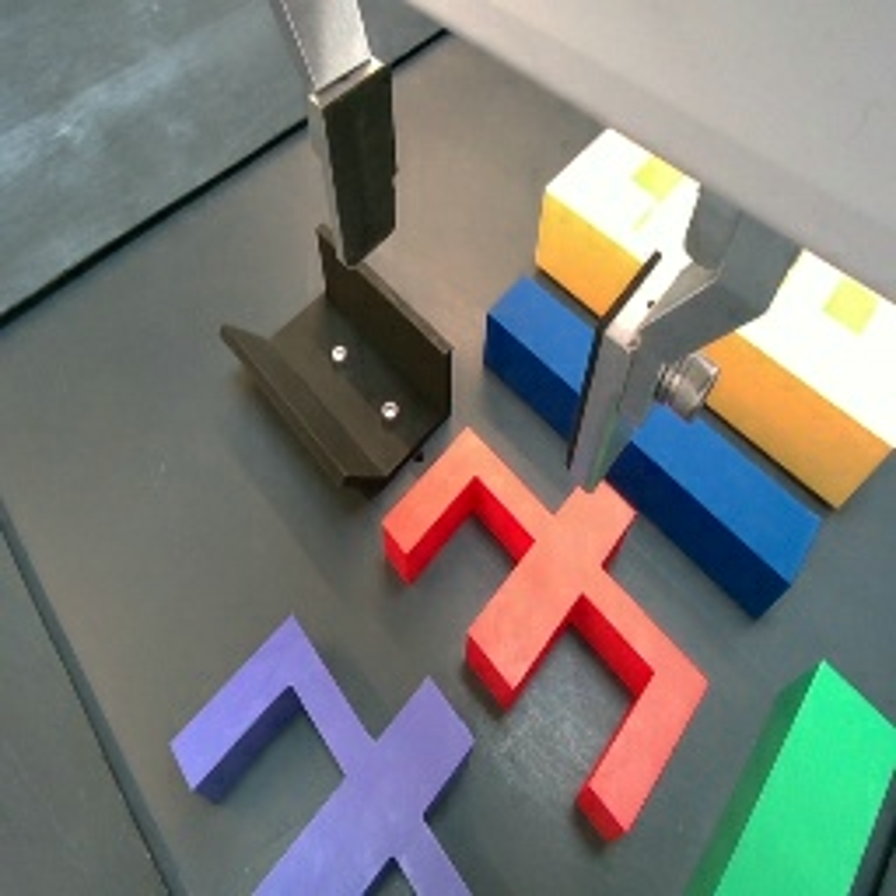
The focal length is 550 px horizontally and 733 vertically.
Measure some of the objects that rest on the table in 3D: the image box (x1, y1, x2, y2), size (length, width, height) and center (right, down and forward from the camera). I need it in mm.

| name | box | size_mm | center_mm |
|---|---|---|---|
| red plastic block | [385, 430, 707, 840] | [153, 101, 30] | [53, 58, 288] |

